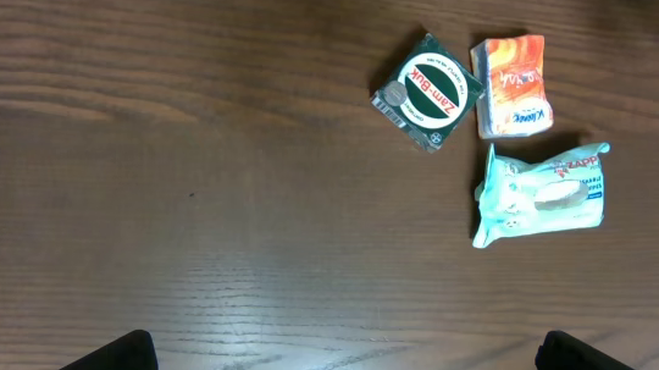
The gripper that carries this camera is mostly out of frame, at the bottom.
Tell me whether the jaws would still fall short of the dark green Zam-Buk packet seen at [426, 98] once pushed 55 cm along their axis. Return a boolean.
false
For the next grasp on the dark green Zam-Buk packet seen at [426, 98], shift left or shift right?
right
